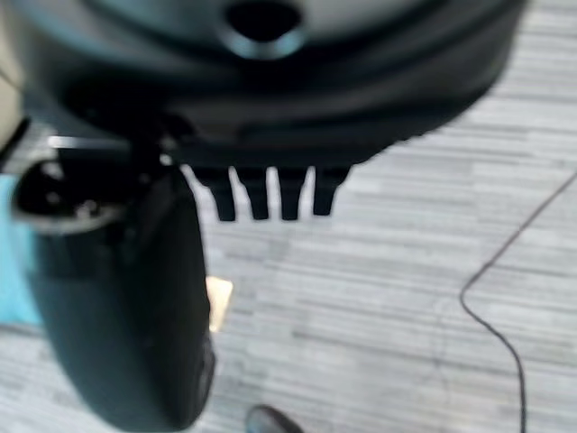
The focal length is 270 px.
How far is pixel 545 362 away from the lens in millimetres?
530

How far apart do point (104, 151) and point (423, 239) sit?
695mm

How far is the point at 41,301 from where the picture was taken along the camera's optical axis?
0.072 metres

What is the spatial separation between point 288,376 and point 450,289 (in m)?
0.403

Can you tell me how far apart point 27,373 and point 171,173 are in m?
0.886

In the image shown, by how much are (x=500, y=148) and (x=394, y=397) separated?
66.6cm

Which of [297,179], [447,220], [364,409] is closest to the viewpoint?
[297,179]

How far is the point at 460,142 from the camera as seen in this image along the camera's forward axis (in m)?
0.732

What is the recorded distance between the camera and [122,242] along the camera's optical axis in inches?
2.84

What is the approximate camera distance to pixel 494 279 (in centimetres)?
60.3

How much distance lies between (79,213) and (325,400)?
621mm

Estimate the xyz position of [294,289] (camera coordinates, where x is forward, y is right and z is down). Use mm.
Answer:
(646, 16, 151)

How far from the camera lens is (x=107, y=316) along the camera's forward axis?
3.10 inches

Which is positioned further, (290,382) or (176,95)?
(290,382)

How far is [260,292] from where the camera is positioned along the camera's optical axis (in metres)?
0.653

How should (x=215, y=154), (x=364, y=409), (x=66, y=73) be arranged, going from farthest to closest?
1. (x=364, y=409)
2. (x=215, y=154)
3. (x=66, y=73)

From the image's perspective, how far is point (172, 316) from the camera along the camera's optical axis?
0.310 feet

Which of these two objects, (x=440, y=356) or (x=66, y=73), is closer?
(x=66, y=73)

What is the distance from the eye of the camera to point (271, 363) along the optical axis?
590 mm

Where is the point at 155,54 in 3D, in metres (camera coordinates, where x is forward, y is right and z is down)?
(0.048, -0.023, -0.030)

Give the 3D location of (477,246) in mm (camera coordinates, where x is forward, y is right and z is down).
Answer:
(633, 441, 49)

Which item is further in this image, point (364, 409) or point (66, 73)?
point (364, 409)

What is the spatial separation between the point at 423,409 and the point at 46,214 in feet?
2.221
